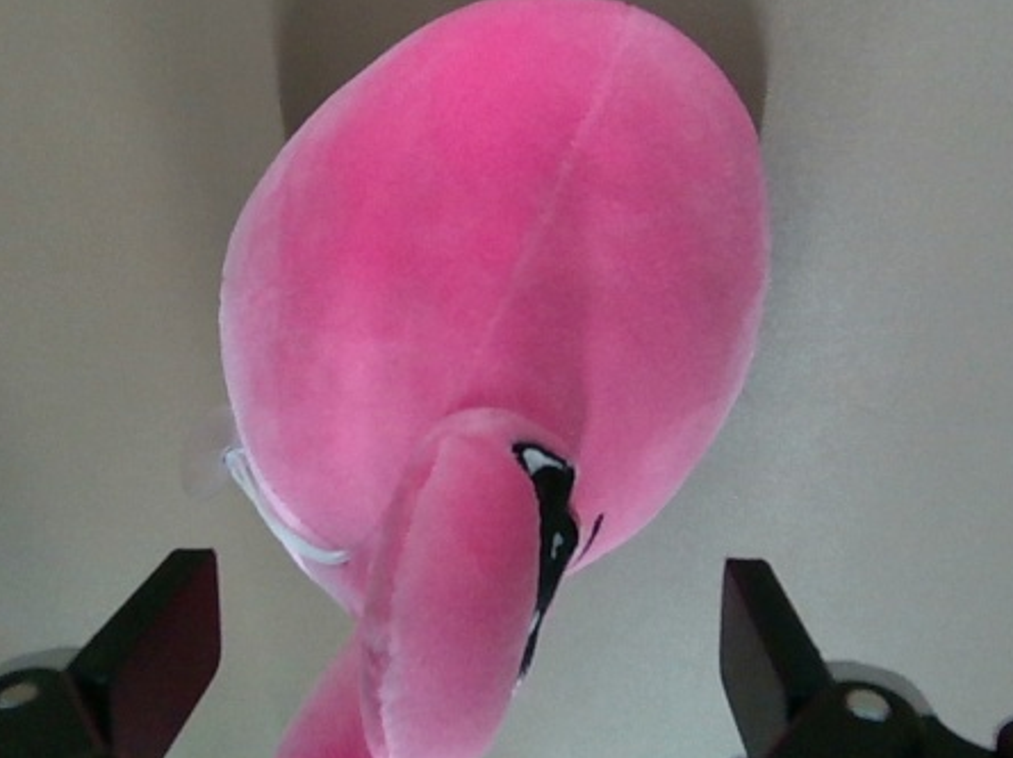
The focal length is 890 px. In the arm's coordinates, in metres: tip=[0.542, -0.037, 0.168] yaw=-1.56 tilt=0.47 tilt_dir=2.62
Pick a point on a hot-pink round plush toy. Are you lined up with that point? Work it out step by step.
Hot-pink round plush toy: at (497, 265)
Spot straight below the gripper: (469, 614)
Gap right in the picture ~ -0.006 m, ignoring height (the point only appears right of the landing spot because of the viewpoint)
Gap up in the picture ~ 0.049 m
Picture right, in the arm's axes = (cos(yaw), sin(yaw)) = (cos(-1.56), sin(-1.56)) = (0.011, -1.000)
Picture up, in the arm's axes = (-sin(yaw), cos(yaw)) = (1.000, 0.011)
Move = gap right * picture right + gap up * picture up = -0.006 * (0.011, -1.000) + 0.049 * (1.000, 0.011) = (0.049, 0.007) m
Target = tip + move = (0.542, -0.037) + (0.049, 0.007) = (0.591, -0.030) m
Distance to move = sqrt(0.049**2 + 0.007**2) = 0.049 m
Lined up (within 0.02 m)? 0.049 >= 0.02, so no
